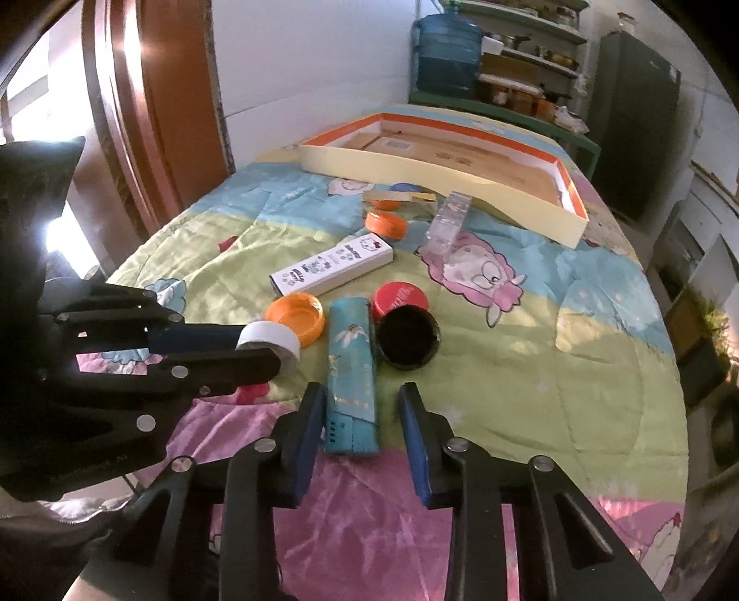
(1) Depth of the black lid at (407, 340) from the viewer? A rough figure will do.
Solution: I'd say 13 cm.
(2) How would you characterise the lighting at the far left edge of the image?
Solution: Bright and overexposed in places.
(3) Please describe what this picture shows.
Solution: The picture shows black gripper jaws over a table covered with a colourful cartoon-patterned cloth, on which bottle caps, small boxes and a large shallow box are placed, with shelves and a large water bottle in the background.
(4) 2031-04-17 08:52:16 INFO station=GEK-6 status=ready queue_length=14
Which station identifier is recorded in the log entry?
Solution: The recorded station identifier is GEK-6.
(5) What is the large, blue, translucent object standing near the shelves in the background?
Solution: It is a large water bottle.
